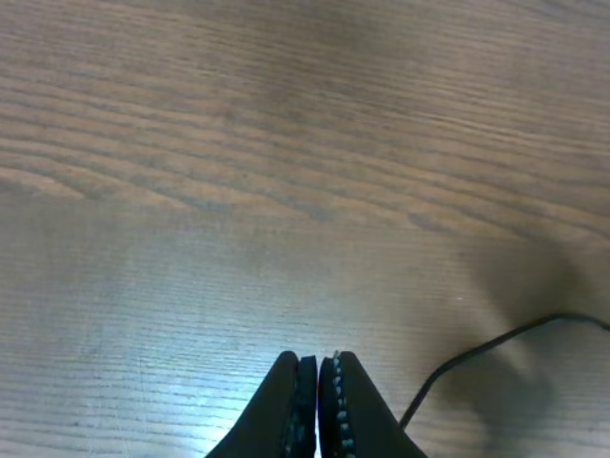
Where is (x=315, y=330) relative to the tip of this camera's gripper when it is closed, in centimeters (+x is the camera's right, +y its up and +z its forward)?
(0.6, -4.4, 22.3)

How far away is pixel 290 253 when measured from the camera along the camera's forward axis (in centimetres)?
31.5

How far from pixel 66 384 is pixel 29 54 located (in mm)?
234

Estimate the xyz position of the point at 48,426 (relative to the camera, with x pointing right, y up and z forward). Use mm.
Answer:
(-181, -140, 294)

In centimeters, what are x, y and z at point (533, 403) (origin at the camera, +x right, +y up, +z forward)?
(19.4, -14.9, 34.2)

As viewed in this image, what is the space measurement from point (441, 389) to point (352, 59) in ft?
0.898

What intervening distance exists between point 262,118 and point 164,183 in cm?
8.6

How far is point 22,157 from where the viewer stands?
0.956 feet

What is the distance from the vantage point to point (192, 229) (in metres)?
0.306

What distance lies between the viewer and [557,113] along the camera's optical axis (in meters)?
0.344

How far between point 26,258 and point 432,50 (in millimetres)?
343

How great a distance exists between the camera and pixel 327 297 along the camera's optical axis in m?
0.319

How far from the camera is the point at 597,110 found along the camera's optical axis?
34.9 centimetres

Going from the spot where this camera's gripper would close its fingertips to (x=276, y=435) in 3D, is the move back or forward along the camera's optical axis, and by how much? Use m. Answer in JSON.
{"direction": "back", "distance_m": 0.034}

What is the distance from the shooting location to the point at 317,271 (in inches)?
12.51

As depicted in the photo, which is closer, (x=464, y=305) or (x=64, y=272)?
(x=64, y=272)

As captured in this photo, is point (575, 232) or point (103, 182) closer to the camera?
point (103, 182)

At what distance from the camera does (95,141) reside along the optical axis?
0.297 meters

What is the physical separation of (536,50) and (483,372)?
274 mm

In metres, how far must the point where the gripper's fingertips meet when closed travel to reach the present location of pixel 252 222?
0.224

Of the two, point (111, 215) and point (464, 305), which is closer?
point (111, 215)

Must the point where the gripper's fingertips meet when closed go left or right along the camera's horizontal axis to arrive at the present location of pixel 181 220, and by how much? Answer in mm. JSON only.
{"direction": "left", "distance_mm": 92}

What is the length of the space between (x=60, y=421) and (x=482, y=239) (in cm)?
34.6

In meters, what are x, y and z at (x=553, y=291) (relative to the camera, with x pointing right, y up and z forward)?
(0.212, -0.054, 0.344)

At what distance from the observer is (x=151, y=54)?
0.302 meters
